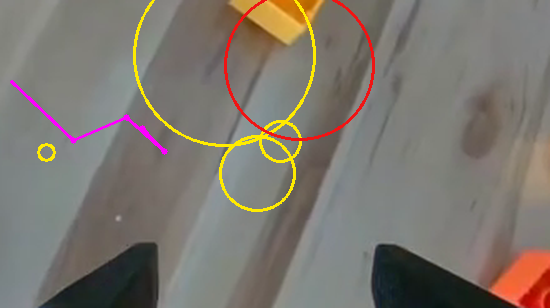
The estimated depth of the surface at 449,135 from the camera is 10.3 inches.
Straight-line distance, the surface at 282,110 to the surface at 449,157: 3.3 inches.
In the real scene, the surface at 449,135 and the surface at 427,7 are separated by 2.5 inches, point to point.
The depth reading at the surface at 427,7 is 10.6 inches.
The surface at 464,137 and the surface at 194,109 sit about 5.1 inches from each other.
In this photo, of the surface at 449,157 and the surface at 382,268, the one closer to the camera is the surface at 382,268.
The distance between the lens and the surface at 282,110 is 9.3 inches.
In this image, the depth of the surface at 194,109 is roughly 8.8 inches.
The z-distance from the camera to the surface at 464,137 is 10.5 inches.
